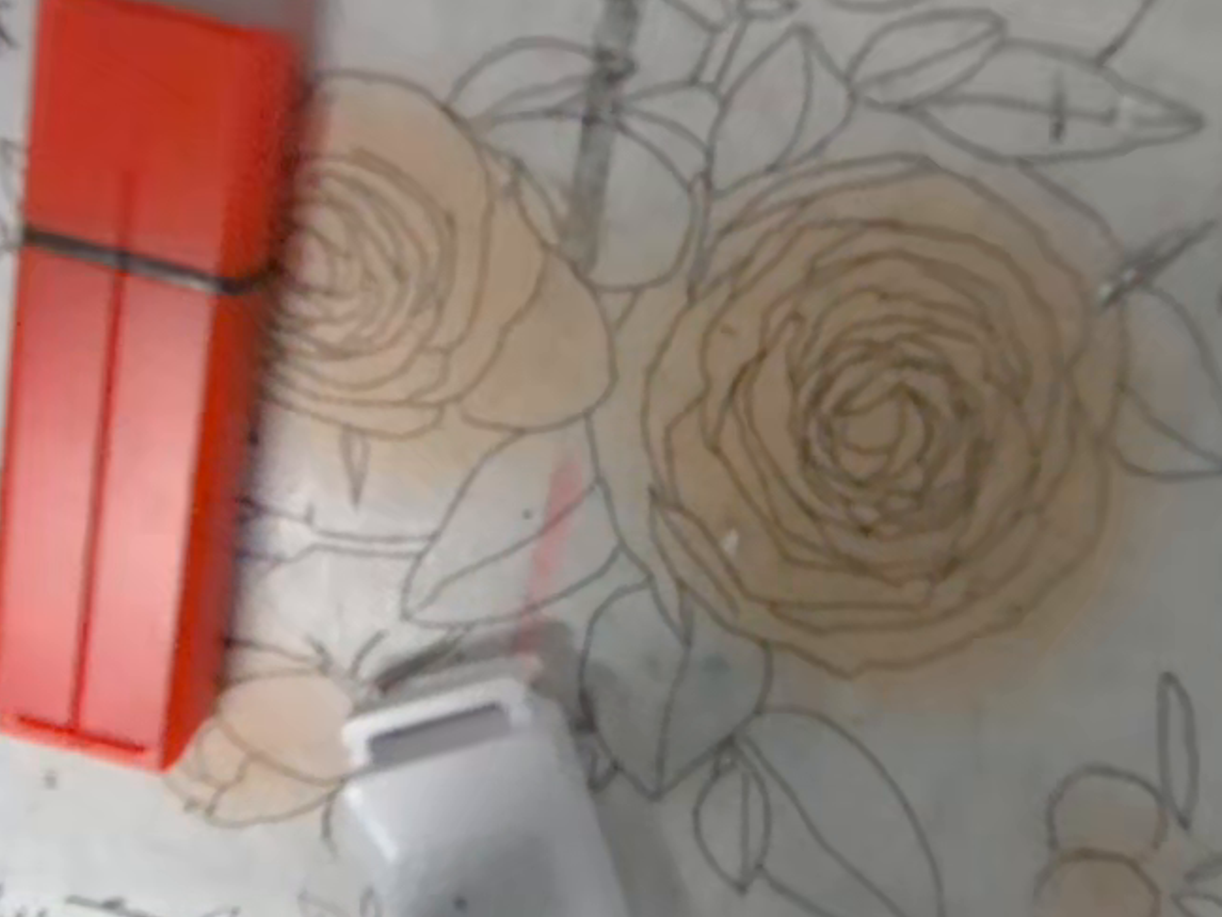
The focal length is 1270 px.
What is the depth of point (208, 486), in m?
0.096
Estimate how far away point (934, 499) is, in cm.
10.0
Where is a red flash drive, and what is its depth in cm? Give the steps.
Position in the image: (164, 95)
Endpoints: (106, 754), (171, 9)
Size in the image = sqrt((171 - 106)^2 + (754 - 9)^2) = 748 px
Actual size ≈ 5.4 cm
Distance = focal length * actual size / size in the image = 1270 * 5.4 / 748 = 9.2 cm
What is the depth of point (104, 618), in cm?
9.8
